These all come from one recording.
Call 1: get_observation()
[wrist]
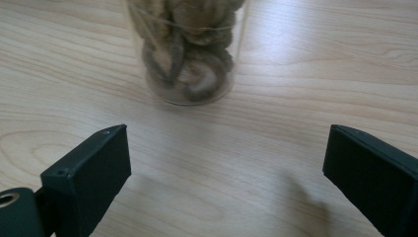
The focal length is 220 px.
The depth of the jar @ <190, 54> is 104 millimeters.
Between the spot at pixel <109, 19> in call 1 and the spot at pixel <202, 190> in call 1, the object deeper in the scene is the spot at pixel <109, 19> in call 1.
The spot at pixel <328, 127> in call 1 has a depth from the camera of 128 millimeters.
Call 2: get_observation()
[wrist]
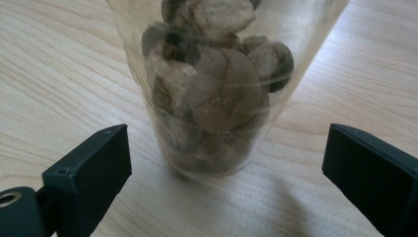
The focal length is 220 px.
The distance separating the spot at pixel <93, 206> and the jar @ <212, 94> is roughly 49 millimeters.
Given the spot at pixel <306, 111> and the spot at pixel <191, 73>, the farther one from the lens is the spot at pixel <306, 111>.
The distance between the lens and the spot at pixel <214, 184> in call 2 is 115 millimeters.
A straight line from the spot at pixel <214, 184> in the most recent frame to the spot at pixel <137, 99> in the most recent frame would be 74 millimeters long.
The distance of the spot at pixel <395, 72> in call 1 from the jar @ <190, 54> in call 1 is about 155 millimeters.
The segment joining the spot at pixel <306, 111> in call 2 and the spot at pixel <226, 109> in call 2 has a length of 99 millimeters.
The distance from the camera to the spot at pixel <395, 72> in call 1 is 157 millimeters.
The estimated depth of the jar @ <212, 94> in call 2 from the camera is 64 millimeters.
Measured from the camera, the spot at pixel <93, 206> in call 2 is 64 millimeters away.
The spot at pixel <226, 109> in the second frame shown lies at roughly 66 millimeters from the camera.
